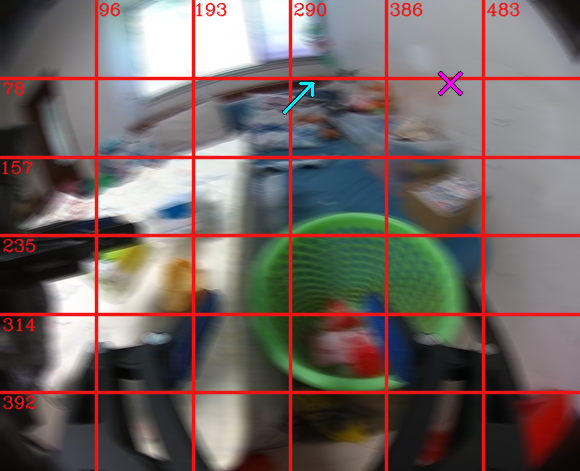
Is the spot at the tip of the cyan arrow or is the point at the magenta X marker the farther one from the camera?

The spot at the tip of the cyan arrow.

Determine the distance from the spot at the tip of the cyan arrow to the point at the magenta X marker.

1376 millimetres.

